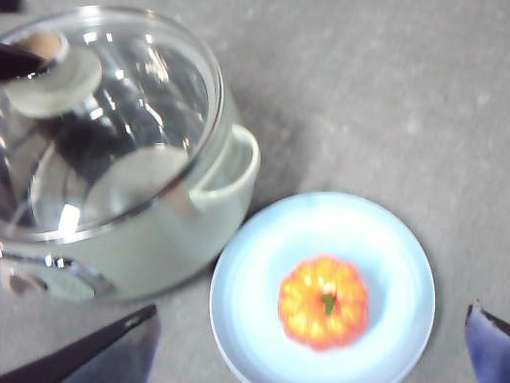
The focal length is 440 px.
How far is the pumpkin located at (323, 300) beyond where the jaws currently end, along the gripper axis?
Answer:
About 189 mm.
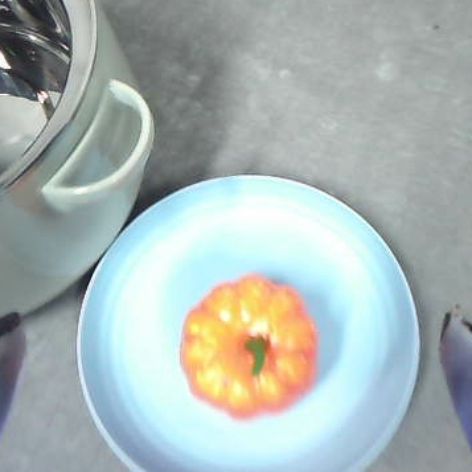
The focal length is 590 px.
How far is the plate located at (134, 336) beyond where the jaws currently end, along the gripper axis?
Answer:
About 205 mm.
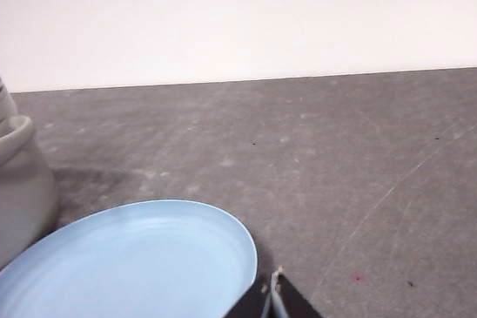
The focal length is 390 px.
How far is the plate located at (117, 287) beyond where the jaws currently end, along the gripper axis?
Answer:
About 149 mm.
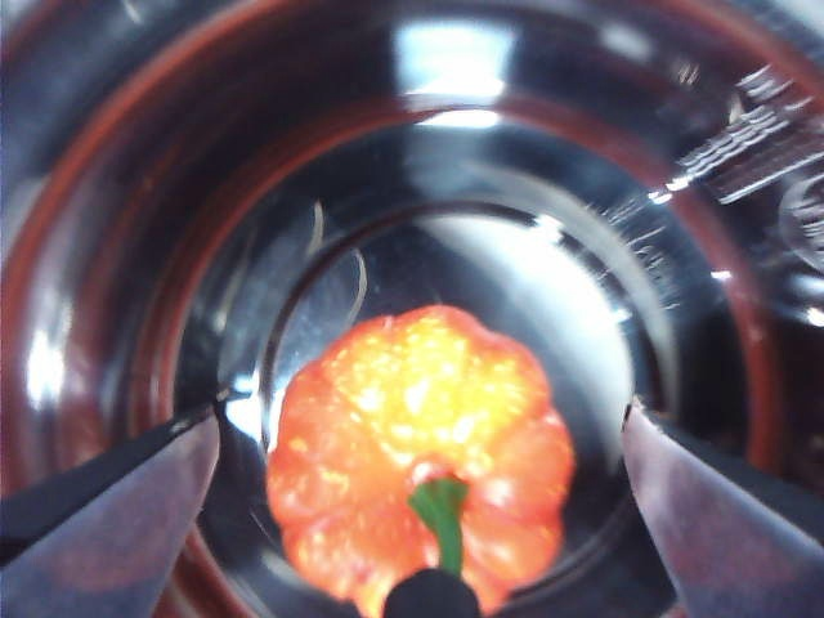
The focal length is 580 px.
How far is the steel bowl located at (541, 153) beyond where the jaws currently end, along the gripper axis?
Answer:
About 81 mm.
